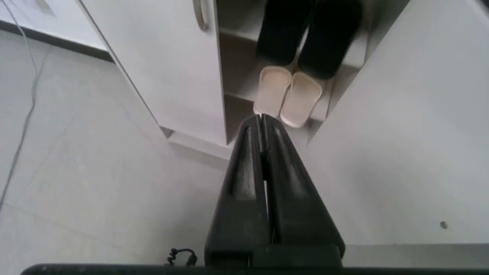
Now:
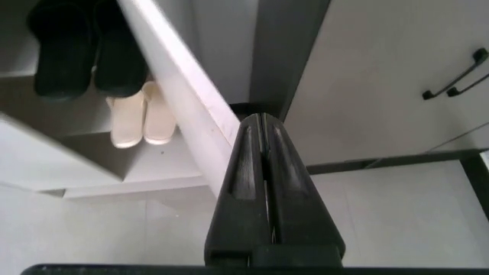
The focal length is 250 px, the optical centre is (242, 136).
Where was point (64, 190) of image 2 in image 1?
[171, 132]
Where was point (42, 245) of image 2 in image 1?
[139, 170]
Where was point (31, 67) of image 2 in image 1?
[241, 31]
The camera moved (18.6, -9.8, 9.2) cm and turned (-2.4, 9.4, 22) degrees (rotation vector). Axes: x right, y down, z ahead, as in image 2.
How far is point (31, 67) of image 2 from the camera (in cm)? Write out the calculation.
Match in image 1: (241, 31)
Lens distortion: small
Without the rotation = (241, 31) rotated by (2.4, -9.4, -22) degrees = (157, 32)
Shift in x = 157 − 31 = 126 px
Pixels from centre = 157 − 242 = -85 px
Depth = (focal length × move right − pixels from centre × move ahead) / shift = (250 × 18.6 − (-85) × 9.2) / 126 = (4650 − (-782)) / 126 = 5432 / 126 = 43.1 cm
